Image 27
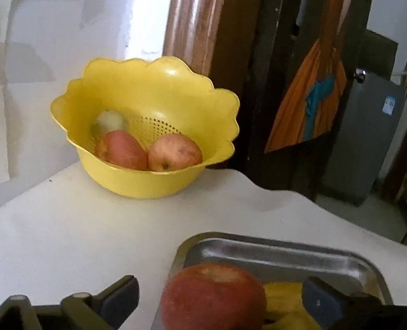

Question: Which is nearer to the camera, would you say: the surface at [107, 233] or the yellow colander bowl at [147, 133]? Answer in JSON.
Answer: {"value": "surface at [107, 233]"}

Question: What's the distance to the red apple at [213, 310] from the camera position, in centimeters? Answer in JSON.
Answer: {"value_cm": 14.4}

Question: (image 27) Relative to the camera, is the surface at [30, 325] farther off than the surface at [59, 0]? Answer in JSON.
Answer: {"value": false}

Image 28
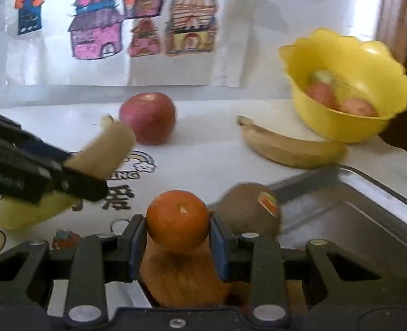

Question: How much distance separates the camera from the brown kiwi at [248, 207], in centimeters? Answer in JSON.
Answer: {"value_cm": 24.0}

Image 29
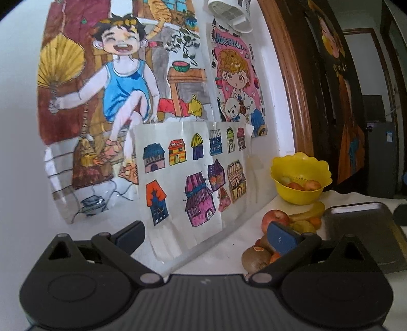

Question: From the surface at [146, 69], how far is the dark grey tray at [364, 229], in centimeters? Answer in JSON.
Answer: {"value_cm": 60.9}

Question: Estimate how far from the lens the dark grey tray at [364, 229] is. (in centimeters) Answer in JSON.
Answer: {"value_cm": 32.5}

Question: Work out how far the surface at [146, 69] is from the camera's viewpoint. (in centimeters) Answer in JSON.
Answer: {"value_cm": 32.5}

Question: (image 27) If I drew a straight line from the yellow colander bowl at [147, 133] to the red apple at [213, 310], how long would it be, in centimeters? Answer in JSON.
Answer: {"value_cm": 31.5}

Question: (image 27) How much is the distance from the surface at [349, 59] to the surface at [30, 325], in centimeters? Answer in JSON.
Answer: {"value_cm": 124.6}

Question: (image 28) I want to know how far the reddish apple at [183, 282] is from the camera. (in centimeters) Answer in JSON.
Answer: {"value_cm": 17.2}

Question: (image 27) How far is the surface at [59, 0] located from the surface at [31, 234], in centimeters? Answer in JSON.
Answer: {"value_cm": 26.7}

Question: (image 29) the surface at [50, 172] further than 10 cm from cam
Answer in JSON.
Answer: {"value": true}

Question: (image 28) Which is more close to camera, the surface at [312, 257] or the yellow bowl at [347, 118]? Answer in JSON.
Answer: {"value": "surface at [312, 257]"}

